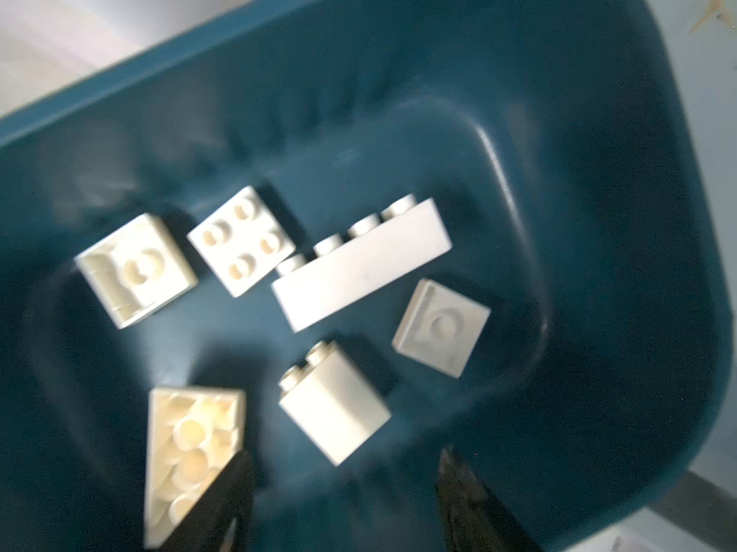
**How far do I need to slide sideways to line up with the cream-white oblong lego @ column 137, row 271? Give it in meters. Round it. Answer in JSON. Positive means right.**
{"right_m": -0.08}

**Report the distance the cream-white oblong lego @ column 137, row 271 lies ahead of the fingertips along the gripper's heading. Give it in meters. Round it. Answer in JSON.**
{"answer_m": 0.06}

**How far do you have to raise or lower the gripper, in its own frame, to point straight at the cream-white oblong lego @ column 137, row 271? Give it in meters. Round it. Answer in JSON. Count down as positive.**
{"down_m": -0.04}

